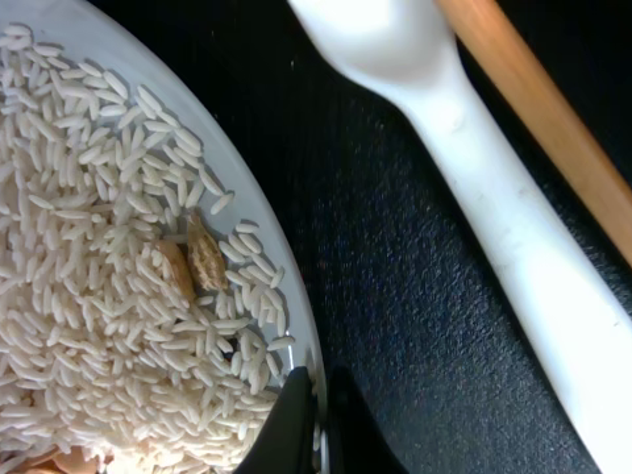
The spot at column 572, row 300 has a depth from the camera of 8.4cm.
The spot at column 603, row 134 lies at a distance from the spot at column 572, row 300 of about 3.3cm.
Going straight from the spot at column 48, row 416 to the spot at column 399, row 377 covers 8.6cm.
